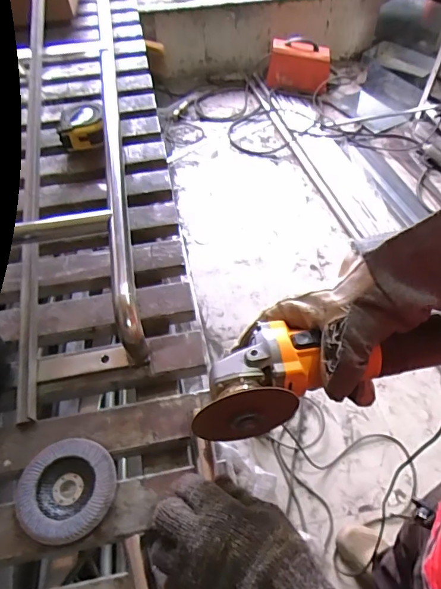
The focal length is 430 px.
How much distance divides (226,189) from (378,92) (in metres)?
1.13

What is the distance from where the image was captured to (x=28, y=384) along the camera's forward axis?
1.504 feet

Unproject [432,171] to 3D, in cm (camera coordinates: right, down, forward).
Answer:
(93.2, -54.2, 187.0)

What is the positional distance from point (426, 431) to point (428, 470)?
110mm

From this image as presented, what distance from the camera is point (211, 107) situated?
7.051 feet

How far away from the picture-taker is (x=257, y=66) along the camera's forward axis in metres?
2.31

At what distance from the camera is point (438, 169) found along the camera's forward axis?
1.87 metres

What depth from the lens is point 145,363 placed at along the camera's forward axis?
477mm

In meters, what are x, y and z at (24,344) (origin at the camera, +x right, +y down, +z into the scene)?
(-0.220, 0.056, 0.477)

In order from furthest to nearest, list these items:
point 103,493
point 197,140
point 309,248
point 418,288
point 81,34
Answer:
point 197,140, point 309,248, point 81,34, point 103,493, point 418,288

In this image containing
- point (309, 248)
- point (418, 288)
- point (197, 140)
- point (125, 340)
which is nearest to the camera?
point (418, 288)

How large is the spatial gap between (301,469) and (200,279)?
721 millimetres

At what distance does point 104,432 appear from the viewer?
436mm

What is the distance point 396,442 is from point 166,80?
1.96 metres

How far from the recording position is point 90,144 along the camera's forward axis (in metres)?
0.68

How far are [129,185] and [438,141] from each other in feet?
5.75

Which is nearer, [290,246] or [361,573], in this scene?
[361,573]

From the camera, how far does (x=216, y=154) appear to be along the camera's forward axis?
1.95 meters

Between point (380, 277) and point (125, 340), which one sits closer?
point (380, 277)

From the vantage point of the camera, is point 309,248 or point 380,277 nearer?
point 380,277

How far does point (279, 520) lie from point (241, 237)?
4.677 ft

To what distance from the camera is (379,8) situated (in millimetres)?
2200

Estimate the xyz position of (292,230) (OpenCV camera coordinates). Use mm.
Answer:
(288, -257, 1711)
